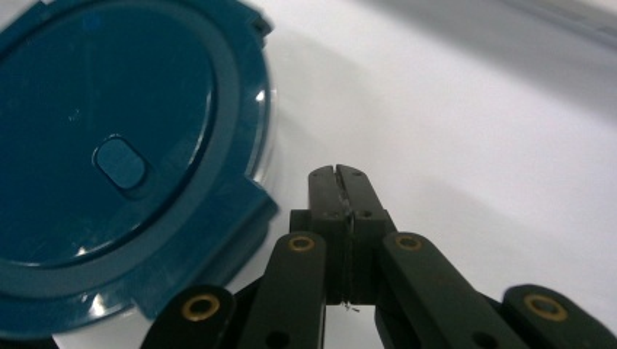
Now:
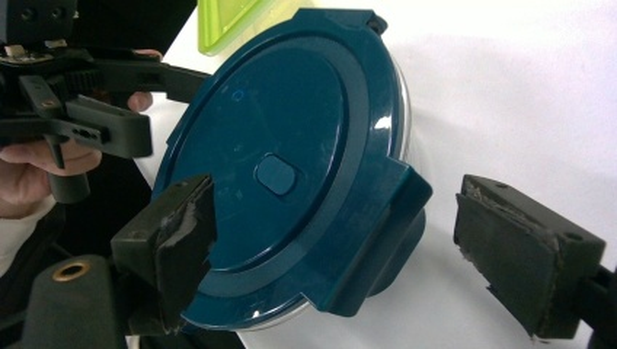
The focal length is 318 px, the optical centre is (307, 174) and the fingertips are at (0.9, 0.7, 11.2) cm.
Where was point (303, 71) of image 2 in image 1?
[171, 49]
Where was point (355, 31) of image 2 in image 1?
[239, 26]
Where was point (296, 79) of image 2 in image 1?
[161, 54]
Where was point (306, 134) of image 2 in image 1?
[165, 125]
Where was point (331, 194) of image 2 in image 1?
[182, 198]
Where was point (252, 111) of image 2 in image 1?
[101, 71]
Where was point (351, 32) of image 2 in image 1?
[235, 25]
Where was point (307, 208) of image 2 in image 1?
[153, 210]
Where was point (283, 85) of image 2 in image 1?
[143, 55]
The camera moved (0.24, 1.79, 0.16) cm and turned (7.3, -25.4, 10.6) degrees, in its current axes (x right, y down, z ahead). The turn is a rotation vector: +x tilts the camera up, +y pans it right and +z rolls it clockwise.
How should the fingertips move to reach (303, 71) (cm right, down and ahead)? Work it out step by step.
Match in image 1: (171, 49)
Lens distortion: small
With the camera's turn undone = (171, 49) rotated by (-7.3, 25.4, -10.6) degrees = (307, 114)
Disparity in y = 114 - 71 = 43 px
Pixels from centre = 114 - 174 = -60 px
Depth = (focal length · move down - pixels from centre · move ahead) / disparity = (318 · 1.79 - (-60) · 0.16) / 43 = (569.22 - (-9.6)) / 43 = 578.82 / 43 = 13.5 cm
Right of the camera = (x - centre x) · depth / focal length = (303 - 307) · 13.5 / 318 = -0.2 cm
Down from the camera = (y - centre y) · depth / focal length = (71 - 174) · 13.5 / 318 = -4.4 cm
From the fingertips = (right, down, depth) - fingertips = (-0.2, -4.4, 13.5) - (0.9, 0.7, 11.2) = (-1.1, -5.1, 2.3) cm
Between the fingers? no
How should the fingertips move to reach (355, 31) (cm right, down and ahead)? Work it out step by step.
Match in image 1: (239, 26)
Lens distortion: small
With the camera's turn undone = (239, 26) rotated by (-7.3, 25.4, -10.6) degrees = (360, 76)
Disparity in y = 76 - 31 = 45 px
Pixels from centre = 76 - 174 = -98 px
Depth = (focal length · move down - pixels from centre · move ahead) / disparity = (318 · 1.79 - (-98) · 0.16) / 45 = (569.22 - (-15.68)) / 45 = 584.9 / 45 = 13.0 cm
Right of the camera = (x - centre x) · depth / focal length = (355 - 307) · 13.0 / 318 = 2.0 cm
Down from the camera = (y - centre y) · depth / focal length = (31 - 174) · 13.0 / 318 = -5.8 cm
From the fingertips = (right, down, depth) - fingertips = (2.0, -5.8, 13.0) - (0.9, 0.7, 11.2) = (1.1, -6.5, 1.8) cm
Between the fingers? no
